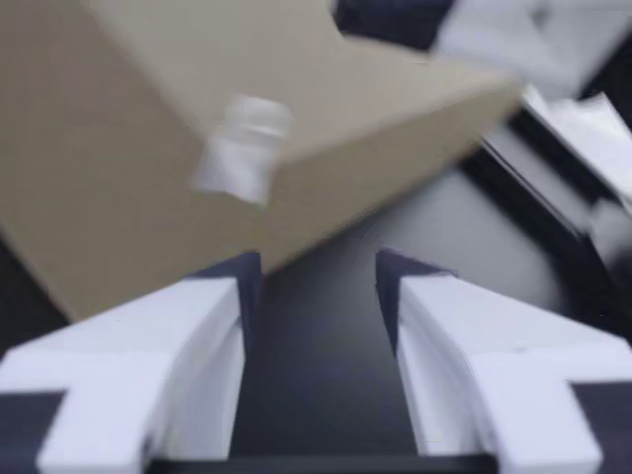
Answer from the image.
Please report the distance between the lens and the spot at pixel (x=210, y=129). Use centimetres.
That's 18.9 cm.

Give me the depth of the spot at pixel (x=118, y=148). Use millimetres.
The depth is 208 mm.

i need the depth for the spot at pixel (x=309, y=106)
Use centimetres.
23.7 cm, roughly.

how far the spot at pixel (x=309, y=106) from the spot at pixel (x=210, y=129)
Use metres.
0.057 m or so.

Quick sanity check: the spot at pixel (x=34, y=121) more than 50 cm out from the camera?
No.

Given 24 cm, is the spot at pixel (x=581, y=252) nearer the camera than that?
No.

